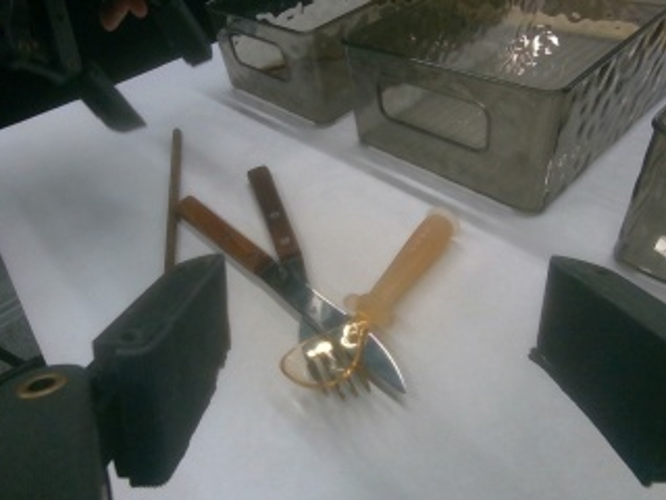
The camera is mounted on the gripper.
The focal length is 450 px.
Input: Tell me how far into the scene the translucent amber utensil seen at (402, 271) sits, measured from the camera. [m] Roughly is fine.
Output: The depth is 0.23 metres.
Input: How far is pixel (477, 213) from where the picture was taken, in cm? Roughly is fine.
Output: Close to 27 centimetres.
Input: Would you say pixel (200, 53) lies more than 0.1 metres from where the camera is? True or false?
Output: True.
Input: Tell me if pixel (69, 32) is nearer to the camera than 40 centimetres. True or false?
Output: True.
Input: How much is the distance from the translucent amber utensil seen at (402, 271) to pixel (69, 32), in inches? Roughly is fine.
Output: Close to 9 inches.
